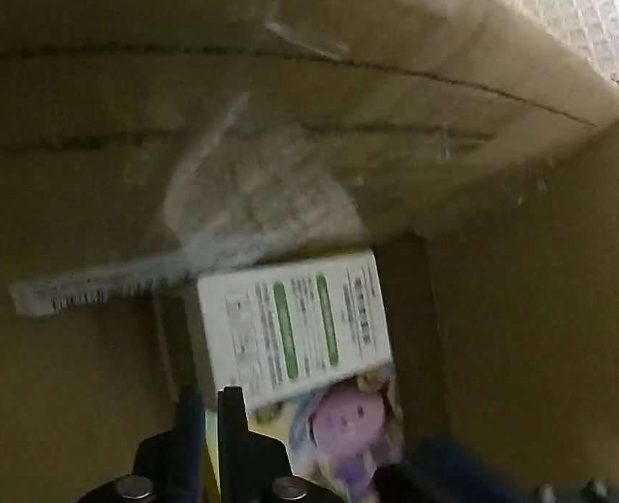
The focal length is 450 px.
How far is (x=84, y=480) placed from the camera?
0.169 meters

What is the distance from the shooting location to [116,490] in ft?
0.229

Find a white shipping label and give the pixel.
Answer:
[95, 292]

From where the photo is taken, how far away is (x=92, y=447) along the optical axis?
6.87 inches

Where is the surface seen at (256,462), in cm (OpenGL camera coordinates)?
(-1.0, -4.6, -8.9)

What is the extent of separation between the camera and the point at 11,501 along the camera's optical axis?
14.6 centimetres

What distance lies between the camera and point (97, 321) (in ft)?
0.604

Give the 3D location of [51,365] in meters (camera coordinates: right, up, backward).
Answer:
(-0.113, -0.050, -0.170)

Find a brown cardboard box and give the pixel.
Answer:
(7, 150)

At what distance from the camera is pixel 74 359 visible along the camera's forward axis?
0.176 meters

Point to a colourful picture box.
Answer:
[342,426]

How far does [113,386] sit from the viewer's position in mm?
185

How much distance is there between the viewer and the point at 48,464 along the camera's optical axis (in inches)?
6.31
